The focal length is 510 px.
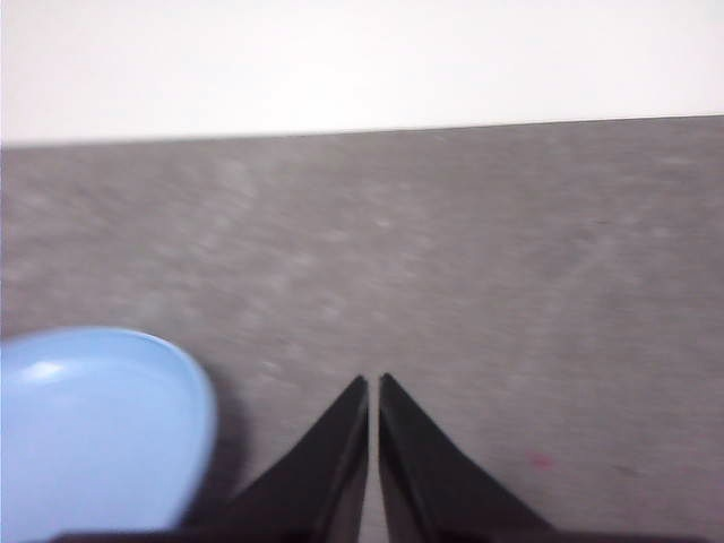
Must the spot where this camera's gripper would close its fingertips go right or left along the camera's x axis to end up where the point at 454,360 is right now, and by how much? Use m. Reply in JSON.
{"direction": "right", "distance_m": 0.049}

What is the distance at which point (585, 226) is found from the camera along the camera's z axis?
432 millimetres

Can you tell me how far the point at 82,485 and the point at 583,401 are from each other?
256 millimetres

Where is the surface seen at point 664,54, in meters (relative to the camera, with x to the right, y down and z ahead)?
(0.345, -0.253, 0.601)

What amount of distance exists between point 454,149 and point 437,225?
0.650 ft

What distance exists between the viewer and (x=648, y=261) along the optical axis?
38.0cm

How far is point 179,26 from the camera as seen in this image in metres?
0.65

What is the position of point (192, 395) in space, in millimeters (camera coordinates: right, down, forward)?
(-93, 66, 268)

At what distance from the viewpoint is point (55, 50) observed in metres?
0.68

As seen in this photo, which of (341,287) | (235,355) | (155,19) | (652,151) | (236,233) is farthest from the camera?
(155,19)

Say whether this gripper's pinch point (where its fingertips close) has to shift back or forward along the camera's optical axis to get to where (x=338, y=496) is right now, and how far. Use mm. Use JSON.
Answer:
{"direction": "back", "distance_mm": 44}

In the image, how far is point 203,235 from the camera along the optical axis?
1.538ft

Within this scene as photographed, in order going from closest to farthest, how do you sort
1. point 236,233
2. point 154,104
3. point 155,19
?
1. point 236,233
2. point 155,19
3. point 154,104

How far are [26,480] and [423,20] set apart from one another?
1.942ft

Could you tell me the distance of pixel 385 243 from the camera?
17.04 inches

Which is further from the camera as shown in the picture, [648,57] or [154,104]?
[154,104]

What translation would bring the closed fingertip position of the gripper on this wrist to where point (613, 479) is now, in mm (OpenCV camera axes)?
(109, 65, 110)

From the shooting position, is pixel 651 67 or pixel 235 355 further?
pixel 651 67

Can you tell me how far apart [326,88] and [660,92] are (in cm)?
41.4

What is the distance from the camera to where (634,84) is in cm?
62.3

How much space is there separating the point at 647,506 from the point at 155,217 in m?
0.47

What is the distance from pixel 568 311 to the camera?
0.34 m

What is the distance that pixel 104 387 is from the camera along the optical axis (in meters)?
0.30

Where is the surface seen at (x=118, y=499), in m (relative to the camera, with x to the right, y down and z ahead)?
(-0.118, 0.108, 0.240)

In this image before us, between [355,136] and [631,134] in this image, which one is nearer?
[631,134]

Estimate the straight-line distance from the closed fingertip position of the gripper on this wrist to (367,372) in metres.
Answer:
0.18

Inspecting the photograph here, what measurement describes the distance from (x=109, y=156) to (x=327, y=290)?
470mm
